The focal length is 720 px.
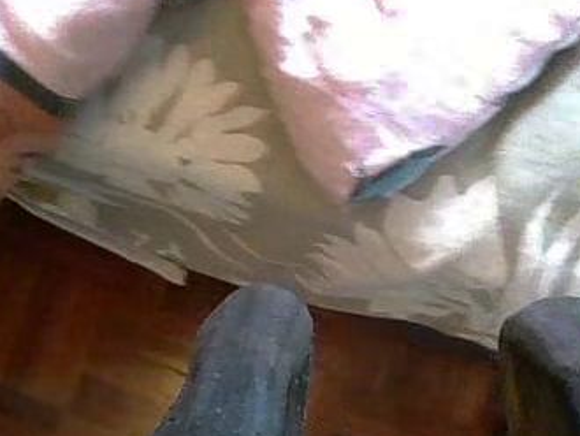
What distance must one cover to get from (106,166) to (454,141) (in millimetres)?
140

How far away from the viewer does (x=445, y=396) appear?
642 mm

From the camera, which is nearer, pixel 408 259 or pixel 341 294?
pixel 408 259

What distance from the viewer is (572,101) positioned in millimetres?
252

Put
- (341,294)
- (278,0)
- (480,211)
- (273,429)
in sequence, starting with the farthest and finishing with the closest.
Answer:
1. (341,294)
2. (480,211)
3. (278,0)
4. (273,429)

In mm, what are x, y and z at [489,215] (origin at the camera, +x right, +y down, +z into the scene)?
(75, -1, 261)

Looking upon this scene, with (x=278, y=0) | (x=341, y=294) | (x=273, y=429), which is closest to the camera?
(x=273, y=429)

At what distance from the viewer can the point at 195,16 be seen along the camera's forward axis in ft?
0.865

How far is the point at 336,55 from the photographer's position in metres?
0.233

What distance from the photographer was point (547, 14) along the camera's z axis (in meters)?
0.242

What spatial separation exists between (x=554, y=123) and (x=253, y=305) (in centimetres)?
19.4

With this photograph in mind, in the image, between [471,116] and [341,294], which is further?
[341,294]

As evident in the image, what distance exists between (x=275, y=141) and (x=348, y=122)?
0.036m

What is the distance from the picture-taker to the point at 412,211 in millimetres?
262

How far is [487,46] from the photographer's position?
242 mm

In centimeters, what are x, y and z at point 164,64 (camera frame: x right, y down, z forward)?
(-4.5, -5.5, 26.6)

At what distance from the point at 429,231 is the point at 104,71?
5.12 inches

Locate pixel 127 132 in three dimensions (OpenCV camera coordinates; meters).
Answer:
(-0.062, -0.032, 0.281)

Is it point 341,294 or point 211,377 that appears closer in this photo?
point 211,377

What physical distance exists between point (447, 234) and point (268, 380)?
0.202m

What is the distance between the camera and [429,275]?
0.898ft

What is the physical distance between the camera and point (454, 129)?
0.801 ft

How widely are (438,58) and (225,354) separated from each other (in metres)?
0.185
